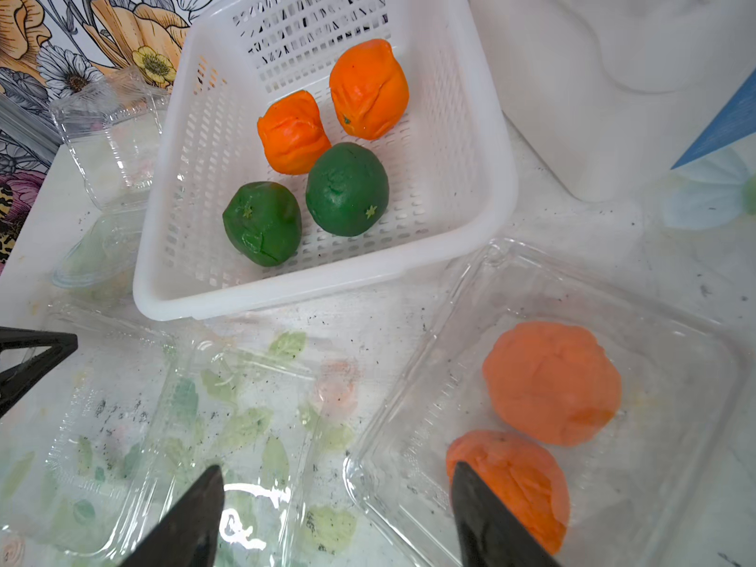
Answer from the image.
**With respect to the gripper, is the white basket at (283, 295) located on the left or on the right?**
Left, no doubt.

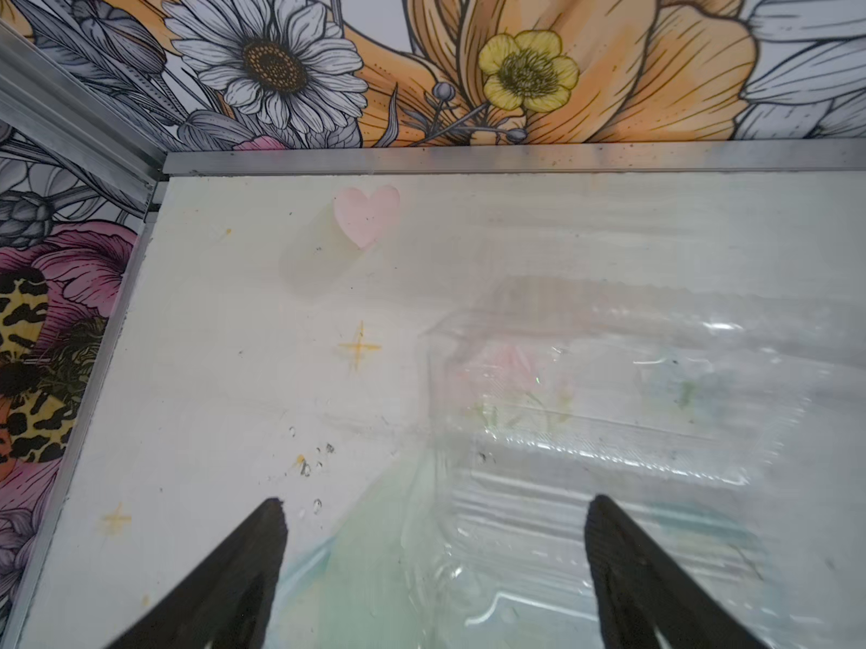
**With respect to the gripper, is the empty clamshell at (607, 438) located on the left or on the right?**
Right, no doubt.

